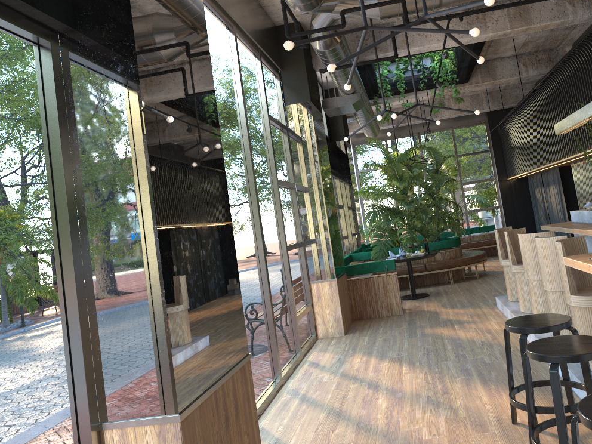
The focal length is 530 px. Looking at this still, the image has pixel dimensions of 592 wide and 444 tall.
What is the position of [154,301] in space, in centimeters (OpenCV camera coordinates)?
(-63, 36, 251)

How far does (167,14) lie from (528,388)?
9.43 ft

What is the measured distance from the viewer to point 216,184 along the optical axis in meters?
3.31

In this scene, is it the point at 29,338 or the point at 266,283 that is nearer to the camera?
the point at 29,338

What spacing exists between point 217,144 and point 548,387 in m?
3.15

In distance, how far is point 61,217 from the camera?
8.29 ft

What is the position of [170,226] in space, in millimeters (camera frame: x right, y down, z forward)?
(-601, 18, 2639)

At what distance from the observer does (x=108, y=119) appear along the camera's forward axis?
2545 mm

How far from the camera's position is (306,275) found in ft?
24.1

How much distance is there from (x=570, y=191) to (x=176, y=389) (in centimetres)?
1093

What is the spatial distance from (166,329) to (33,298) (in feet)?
1.83

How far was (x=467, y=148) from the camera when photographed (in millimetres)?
14772

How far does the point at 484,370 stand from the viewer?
15.8 feet

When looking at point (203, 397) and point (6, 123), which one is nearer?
point (6, 123)

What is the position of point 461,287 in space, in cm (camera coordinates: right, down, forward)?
(309, 123, 983)

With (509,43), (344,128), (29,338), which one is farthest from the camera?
(344,128)

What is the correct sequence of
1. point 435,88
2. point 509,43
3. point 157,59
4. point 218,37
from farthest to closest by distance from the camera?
point 509,43
point 435,88
point 218,37
point 157,59

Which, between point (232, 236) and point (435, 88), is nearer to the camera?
point (232, 236)

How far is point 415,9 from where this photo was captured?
5118 mm

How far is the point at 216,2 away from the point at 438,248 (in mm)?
7367

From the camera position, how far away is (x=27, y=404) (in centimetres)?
224

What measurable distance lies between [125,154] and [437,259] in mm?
9143

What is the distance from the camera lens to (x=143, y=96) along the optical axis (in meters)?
2.53
